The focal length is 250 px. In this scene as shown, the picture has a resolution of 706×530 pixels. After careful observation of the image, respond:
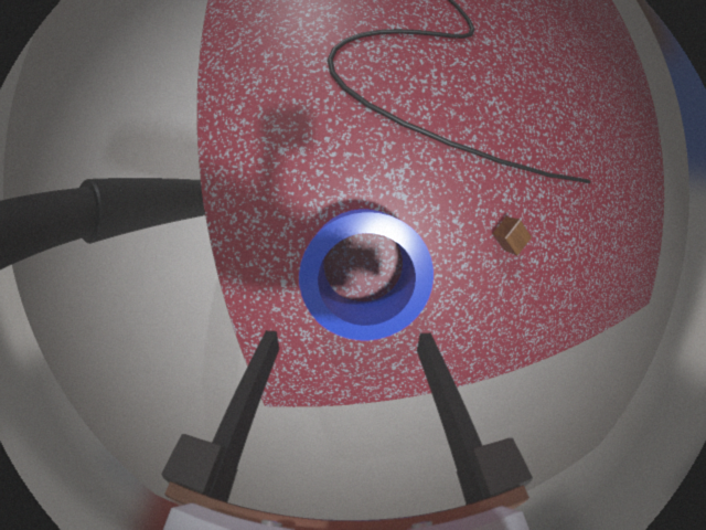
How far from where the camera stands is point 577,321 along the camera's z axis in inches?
10.50

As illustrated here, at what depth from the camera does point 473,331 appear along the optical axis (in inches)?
10.16

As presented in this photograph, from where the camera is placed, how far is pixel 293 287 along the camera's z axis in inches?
9.34

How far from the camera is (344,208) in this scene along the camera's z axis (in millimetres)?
217

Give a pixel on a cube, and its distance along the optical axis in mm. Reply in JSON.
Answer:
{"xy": [512, 235], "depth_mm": 201}

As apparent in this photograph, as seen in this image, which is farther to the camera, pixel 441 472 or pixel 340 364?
pixel 441 472

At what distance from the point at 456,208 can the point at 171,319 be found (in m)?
1.321

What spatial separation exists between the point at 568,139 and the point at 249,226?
0.391 meters

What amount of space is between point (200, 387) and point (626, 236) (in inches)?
70.41

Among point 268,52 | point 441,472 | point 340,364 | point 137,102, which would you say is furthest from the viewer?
point 441,472

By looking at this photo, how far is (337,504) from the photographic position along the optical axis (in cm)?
159.4

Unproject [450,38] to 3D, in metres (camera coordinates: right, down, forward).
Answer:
(0.104, -0.241, 0.166)

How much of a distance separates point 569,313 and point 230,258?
1.499 ft

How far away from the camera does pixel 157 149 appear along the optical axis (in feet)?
2.505

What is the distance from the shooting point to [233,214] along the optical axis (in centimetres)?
21.6

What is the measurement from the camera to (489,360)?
27.2 centimetres

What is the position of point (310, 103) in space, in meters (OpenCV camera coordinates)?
(-0.039, -0.148, 0.189)

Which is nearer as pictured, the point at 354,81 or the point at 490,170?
the point at 354,81
